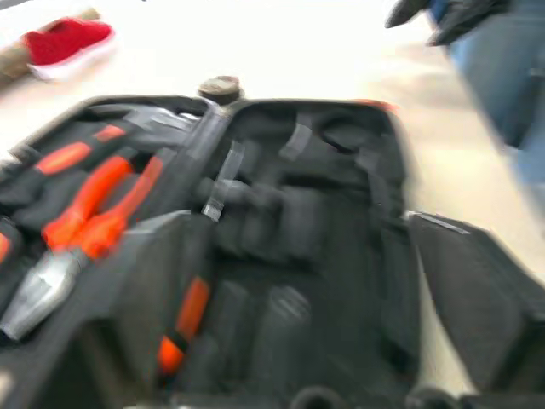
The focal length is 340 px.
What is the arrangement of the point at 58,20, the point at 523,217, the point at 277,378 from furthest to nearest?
the point at 58,20
the point at 523,217
the point at 277,378

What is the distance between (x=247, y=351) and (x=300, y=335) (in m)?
0.024

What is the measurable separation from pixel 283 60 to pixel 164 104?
0.640 feet

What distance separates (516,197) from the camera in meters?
0.232

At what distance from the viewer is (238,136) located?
266mm

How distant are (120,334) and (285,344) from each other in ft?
0.302

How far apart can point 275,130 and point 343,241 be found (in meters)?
0.119

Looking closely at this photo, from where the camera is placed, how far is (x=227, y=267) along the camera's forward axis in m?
0.188

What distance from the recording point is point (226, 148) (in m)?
0.252

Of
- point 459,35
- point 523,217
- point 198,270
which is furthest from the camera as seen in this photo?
point 459,35

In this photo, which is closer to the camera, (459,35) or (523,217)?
(523,217)

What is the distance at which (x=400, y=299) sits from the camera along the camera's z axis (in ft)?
0.493

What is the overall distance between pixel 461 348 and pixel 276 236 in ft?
0.407

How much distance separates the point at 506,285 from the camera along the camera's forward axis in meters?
0.062

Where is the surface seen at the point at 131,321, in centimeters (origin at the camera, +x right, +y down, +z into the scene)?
(-2.8, 2.3, 6.7)

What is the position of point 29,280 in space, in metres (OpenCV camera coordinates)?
(-0.128, 0.040, 0.175)

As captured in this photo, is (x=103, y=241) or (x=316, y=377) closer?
(x=316, y=377)

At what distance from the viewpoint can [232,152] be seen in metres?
0.251

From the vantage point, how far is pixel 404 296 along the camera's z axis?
15.1cm

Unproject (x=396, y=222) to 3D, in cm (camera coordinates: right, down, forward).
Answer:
(6.7, 0.9, 18.1)

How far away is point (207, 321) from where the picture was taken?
157 millimetres
